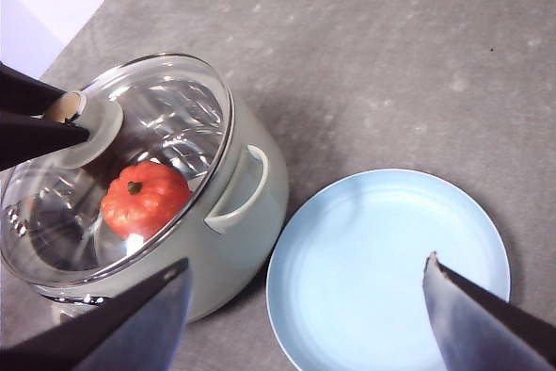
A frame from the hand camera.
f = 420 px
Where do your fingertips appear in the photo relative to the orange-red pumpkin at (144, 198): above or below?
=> below
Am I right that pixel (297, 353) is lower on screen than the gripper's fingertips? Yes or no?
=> yes
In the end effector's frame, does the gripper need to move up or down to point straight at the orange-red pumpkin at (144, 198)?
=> down
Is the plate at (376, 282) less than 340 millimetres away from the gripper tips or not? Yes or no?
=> yes
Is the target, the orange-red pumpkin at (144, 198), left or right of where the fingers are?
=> left
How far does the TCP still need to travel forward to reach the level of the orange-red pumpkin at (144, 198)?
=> about 23.1 centimetres
